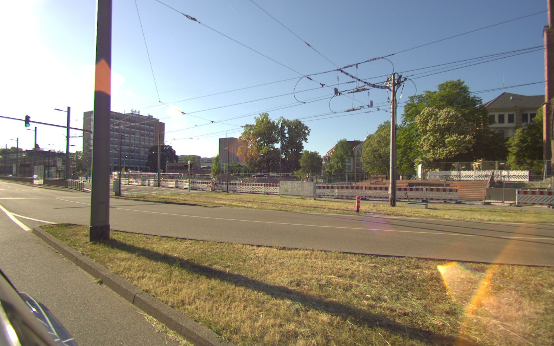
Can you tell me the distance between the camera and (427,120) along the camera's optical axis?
46.3 meters

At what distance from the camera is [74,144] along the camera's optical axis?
32.3 metres

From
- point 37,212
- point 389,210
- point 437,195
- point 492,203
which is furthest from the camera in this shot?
point 437,195

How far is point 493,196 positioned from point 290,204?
17.8 metres

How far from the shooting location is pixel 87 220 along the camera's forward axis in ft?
29.4

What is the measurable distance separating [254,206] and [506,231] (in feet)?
36.2

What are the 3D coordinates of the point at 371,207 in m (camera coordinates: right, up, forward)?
(5.69, -1.99, 16.62)

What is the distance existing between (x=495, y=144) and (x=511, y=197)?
2723 cm

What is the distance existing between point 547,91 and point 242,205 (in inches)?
1734

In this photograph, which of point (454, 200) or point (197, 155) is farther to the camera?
point (197, 155)

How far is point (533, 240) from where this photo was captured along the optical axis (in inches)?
310

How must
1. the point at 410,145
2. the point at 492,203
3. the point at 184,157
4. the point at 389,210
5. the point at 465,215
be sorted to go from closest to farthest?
the point at 465,215 → the point at 389,210 → the point at 492,203 → the point at 184,157 → the point at 410,145

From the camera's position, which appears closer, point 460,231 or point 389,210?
point 460,231

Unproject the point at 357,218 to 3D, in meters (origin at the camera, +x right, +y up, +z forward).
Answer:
(3.46, -1.85, 11.79)

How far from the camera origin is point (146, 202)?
1666 centimetres

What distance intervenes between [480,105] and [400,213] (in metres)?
48.1

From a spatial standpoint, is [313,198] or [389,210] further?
[313,198]

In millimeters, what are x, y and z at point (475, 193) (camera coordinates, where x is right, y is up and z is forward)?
(17622, -1796, 24991)

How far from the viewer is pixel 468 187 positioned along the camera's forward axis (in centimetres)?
2618

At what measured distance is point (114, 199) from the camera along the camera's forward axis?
17.7 m

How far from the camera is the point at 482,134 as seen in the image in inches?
1784

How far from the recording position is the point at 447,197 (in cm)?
2575

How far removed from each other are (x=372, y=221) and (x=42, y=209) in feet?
42.6
